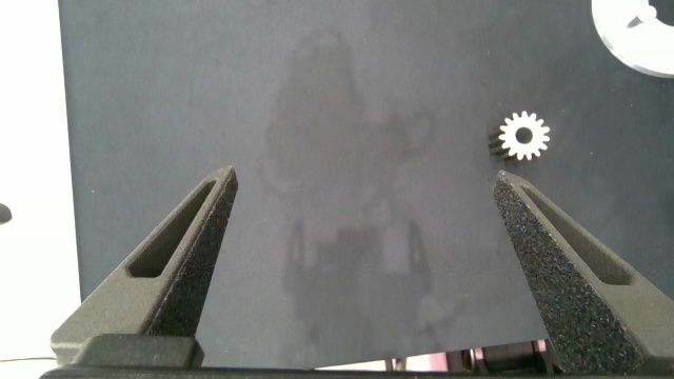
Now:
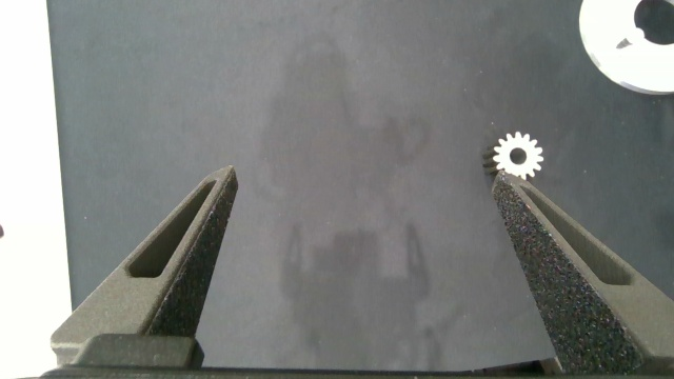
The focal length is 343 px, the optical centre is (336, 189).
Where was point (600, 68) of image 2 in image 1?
[612, 51]
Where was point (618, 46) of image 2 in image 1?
[629, 25]
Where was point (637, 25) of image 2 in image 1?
[650, 3]
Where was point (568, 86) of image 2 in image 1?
[577, 68]
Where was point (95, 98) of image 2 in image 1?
[103, 73]
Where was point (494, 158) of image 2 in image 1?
[500, 137]
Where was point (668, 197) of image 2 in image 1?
out of view
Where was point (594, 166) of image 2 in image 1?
[601, 149]
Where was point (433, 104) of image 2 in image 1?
[440, 84]
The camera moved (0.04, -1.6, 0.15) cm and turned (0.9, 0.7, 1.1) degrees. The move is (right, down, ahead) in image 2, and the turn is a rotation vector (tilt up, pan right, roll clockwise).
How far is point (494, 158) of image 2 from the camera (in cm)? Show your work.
Match in image 1: (500, 137)
Lens distortion: small
Corrected for the turn = (500, 137) rotated by (-0.9, -0.7, -1.1) degrees = (494, 140)
Shift in y = 140 - 158 = -18 px
Pixels from centre = 140 - 189 = -49 px
Depth = (focal length · move down - pixels from centre · move ahead) / shift = (343 · (-1.6) - (-49) · 0.15) / (-18) = (-548.8 - (-7.35)) / (-18) = -541.45 / (-18) = 30.1 cm
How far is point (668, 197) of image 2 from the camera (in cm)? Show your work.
Match in image 1: out of view, so can't triangulate
Depth by eye ≈ 31.1 cm
